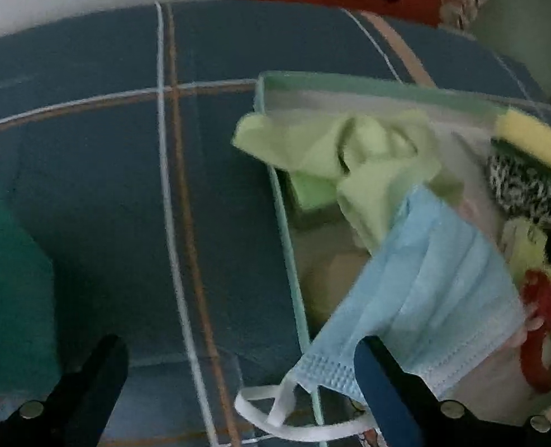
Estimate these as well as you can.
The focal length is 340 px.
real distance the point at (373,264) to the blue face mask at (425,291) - 2.3cm
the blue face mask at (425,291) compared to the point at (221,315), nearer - the blue face mask at (425,291)
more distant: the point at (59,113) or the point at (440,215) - the point at (59,113)
